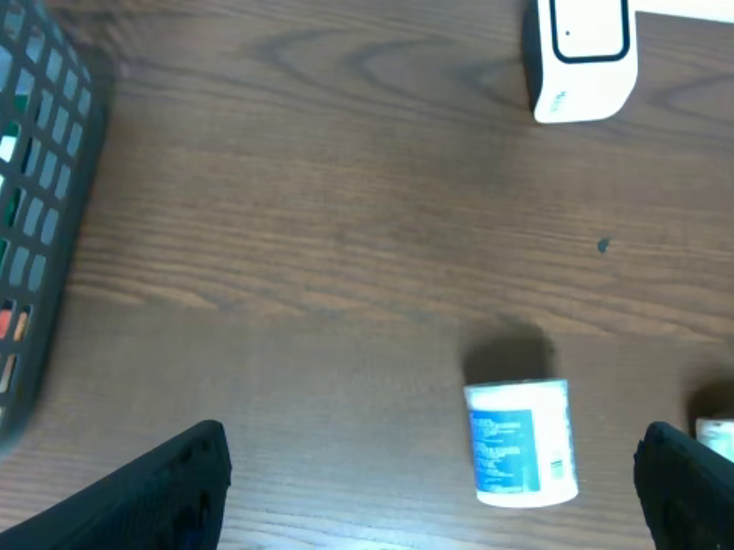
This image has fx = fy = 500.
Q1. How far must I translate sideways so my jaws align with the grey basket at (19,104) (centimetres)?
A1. 28 centimetres left

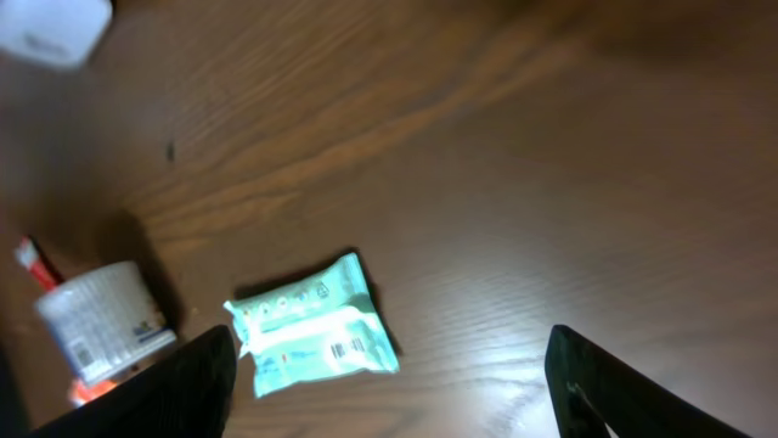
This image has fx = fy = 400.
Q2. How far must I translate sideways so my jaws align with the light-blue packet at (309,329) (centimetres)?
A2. 6 centimetres left

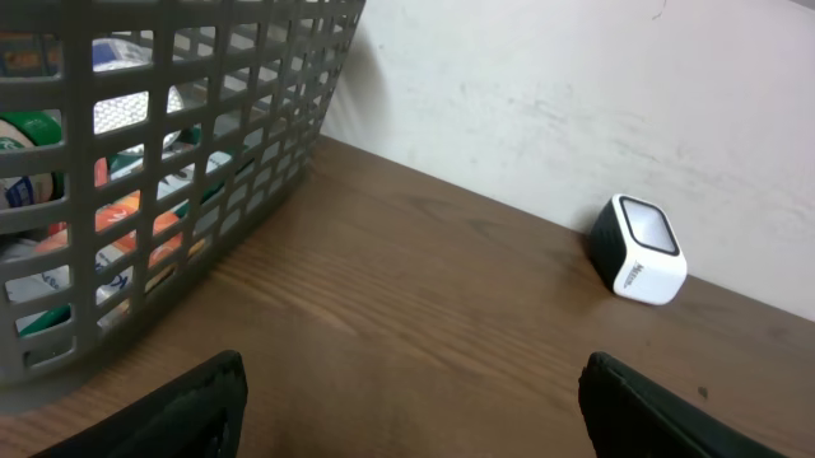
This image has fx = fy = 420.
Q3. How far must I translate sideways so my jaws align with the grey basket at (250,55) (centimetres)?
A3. 9 centimetres left

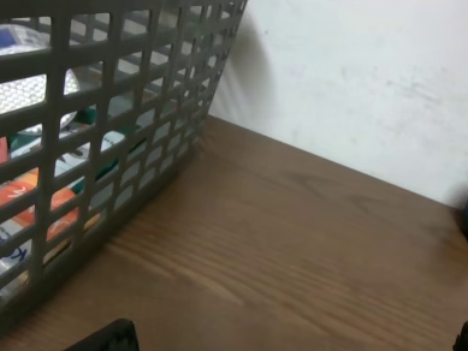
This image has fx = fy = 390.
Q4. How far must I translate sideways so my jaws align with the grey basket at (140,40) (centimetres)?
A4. 9 centimetres left

